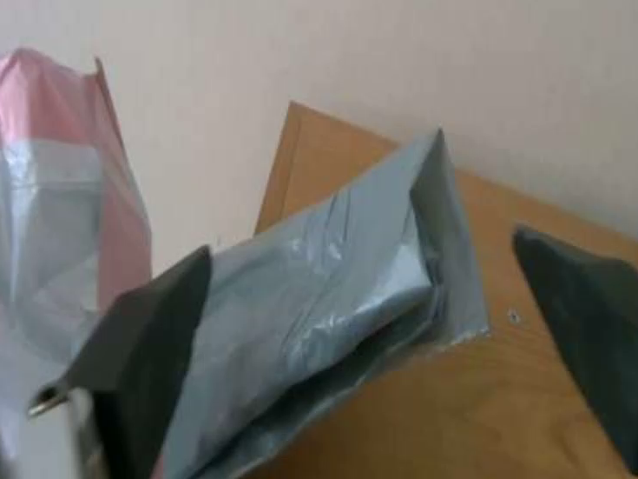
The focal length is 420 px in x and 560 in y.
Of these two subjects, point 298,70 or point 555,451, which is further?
point 298,70

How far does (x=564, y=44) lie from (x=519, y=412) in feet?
0.848

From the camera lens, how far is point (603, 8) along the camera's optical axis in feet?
1.088

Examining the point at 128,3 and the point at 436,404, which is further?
the point at 128,3

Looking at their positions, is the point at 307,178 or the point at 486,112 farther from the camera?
the point at 486,112

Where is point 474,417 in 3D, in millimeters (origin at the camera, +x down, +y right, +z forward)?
(61, 72, 195)

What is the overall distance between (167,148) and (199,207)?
53 millimetres

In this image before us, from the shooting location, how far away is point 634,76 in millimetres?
352

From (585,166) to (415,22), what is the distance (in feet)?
0.642

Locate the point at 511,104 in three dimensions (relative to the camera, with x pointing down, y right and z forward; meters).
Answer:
(-0.090, 0.172, 0.367)

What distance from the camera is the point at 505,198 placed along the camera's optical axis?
1.256ft

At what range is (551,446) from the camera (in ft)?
0.643

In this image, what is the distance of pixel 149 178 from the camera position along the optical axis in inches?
16.42

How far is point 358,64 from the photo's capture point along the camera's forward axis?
36.2cm

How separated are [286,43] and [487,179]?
210mm

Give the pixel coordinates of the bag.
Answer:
(321, 282)

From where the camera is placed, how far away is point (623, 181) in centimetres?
39.2

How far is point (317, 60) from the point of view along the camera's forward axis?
36.3cm
